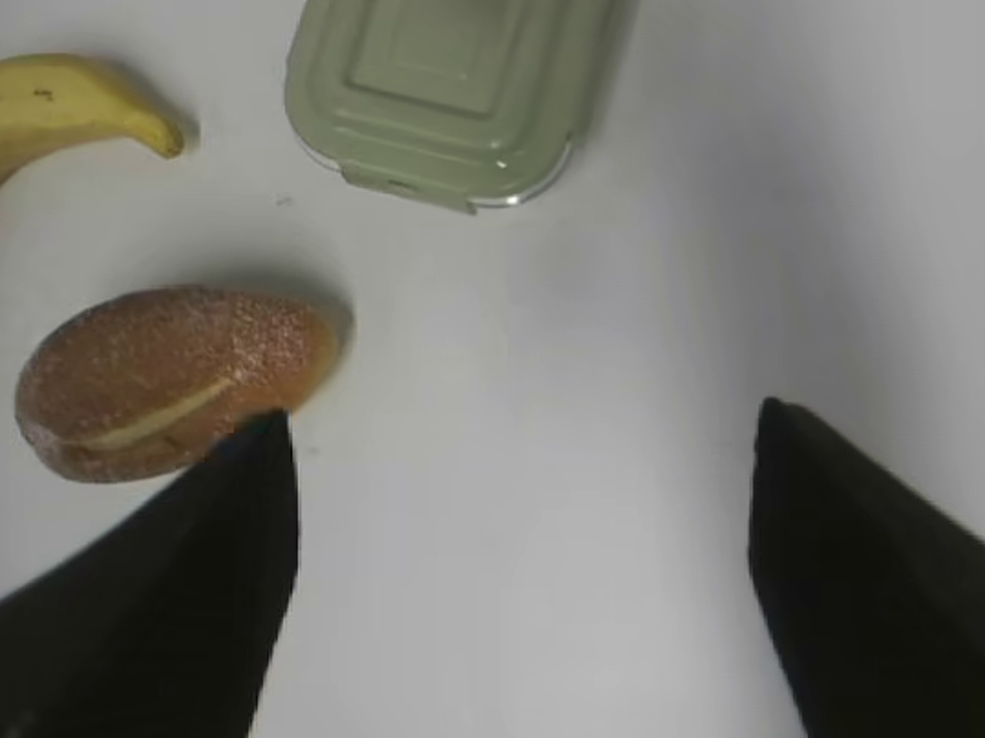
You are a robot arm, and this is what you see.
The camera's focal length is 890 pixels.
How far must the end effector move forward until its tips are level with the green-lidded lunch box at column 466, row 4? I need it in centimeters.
21.0

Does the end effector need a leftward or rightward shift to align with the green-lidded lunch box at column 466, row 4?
left

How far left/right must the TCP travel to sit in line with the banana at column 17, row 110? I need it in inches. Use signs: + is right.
-7.4

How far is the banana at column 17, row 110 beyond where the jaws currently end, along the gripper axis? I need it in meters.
0.247

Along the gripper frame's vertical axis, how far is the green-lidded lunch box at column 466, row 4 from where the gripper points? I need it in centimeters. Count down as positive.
-3.4

